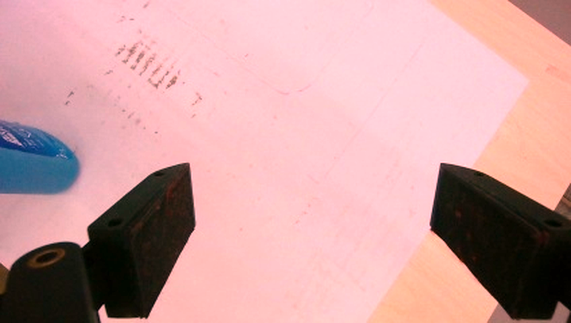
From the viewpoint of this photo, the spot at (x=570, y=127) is 323 millimetres away.
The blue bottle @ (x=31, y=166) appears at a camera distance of 227 millimetres.
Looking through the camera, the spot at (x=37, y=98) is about 291 millimetres away.
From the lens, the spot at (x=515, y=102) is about 323 millimetres away.
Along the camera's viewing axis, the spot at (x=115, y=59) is 302 millimetres out.
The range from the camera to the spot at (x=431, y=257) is 291 millimetres.
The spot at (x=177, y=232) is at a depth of 86 millimetres.
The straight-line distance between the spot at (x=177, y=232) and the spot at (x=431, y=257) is 282 millimetres.
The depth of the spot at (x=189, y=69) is 305 millimetres.
